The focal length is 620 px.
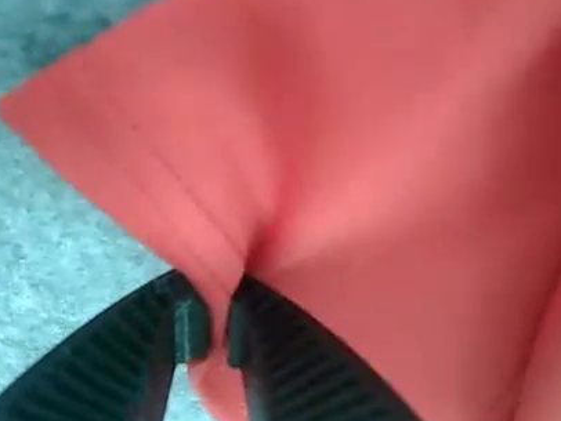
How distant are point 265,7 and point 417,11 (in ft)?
0.065

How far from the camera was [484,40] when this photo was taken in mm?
83

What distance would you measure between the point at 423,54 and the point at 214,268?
5.5 cm

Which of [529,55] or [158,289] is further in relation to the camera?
[158,289]

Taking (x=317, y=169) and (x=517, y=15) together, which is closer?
(x=517, y=15)

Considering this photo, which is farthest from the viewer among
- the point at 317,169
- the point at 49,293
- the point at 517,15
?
the point at 49,293

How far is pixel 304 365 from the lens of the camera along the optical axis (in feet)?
0.332

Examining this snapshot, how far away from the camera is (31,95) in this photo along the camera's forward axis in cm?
9.5

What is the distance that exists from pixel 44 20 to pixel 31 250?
0.165 feet

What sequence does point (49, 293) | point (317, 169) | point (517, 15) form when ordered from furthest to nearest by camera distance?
point (49, 293) → point (317, 169) → point (517, 15)

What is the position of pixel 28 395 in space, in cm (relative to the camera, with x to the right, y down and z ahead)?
(-3.6, 2.7, 9.0)

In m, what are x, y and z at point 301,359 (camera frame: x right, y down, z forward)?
(0.003, 0.024, 0.102)

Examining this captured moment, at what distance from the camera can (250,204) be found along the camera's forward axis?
10.8cm

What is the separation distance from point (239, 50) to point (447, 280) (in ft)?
0.191

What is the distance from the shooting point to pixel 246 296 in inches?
4.59

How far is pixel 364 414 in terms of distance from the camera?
0.302 feet

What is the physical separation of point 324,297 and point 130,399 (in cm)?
4.4

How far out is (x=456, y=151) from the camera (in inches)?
3.76

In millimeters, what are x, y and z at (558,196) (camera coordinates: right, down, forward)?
(44, -2, 100)

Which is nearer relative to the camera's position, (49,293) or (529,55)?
(529,55)

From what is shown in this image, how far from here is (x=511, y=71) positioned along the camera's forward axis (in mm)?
86

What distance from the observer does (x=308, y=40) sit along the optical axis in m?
0.085

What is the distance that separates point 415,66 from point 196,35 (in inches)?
1.20
